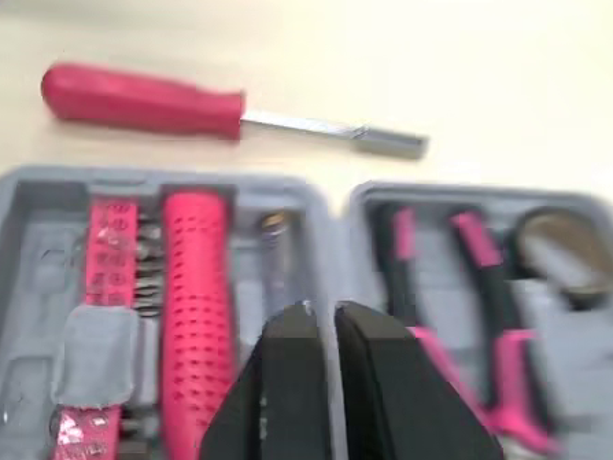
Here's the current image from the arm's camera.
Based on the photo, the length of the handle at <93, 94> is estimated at 8 cm.
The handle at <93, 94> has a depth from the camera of 22 cm.
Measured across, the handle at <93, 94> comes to 2 cm.
